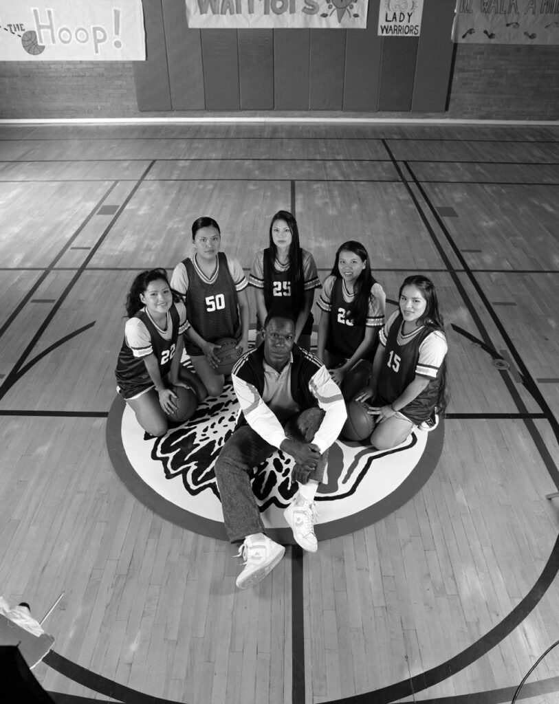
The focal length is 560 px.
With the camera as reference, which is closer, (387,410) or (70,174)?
(387,410)

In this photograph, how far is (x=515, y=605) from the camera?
2.58 meters

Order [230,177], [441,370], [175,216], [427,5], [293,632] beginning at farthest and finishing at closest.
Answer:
[427,5]
[230,177]
[175,216]
[441,370]
[293,632]

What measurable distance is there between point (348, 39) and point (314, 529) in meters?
9.26

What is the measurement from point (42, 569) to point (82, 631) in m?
0.42

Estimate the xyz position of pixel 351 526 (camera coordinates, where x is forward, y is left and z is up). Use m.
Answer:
(2.92, -0.37, -0.91)

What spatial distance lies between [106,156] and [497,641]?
27.9ft

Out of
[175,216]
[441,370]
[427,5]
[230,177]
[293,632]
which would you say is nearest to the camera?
[293,632]

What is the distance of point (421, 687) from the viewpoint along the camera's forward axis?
7.51 feet

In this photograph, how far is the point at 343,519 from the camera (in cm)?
295

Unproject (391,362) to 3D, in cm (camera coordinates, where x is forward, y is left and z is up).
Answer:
(314, -63, -6)

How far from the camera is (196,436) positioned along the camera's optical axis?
3.45 meters

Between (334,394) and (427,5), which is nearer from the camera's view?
(334,394)

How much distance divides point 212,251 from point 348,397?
1.24 metres

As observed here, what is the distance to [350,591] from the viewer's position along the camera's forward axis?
104 inches

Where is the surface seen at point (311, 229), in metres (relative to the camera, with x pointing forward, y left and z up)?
(6.36, -0.36, 1.39)

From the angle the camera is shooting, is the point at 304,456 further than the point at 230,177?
No

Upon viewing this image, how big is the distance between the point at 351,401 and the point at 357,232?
3446 mm

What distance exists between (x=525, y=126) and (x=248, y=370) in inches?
383

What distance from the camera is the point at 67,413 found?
147 inches

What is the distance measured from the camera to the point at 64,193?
7.41m

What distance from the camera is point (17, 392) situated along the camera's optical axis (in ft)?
12.9

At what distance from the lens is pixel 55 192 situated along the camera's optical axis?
7.46 metres
